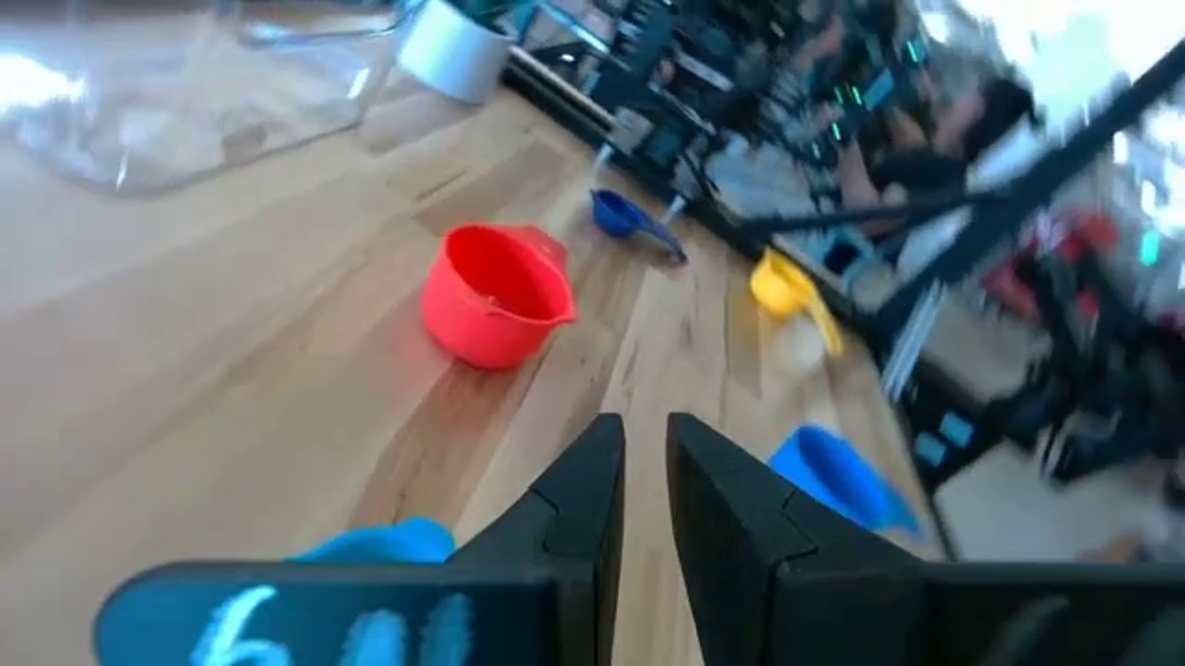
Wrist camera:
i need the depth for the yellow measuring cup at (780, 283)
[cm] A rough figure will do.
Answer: Its depth is about 65 centimetres.
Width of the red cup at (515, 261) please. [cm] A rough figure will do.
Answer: I'd say 8 centimetres.
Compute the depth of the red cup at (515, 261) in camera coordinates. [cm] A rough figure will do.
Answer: Estimated at 36 centimetres.
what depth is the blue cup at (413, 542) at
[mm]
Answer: Close to 203 millimetres.
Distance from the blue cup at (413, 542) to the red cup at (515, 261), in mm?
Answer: Roughly 199 millimetres in a straight line.
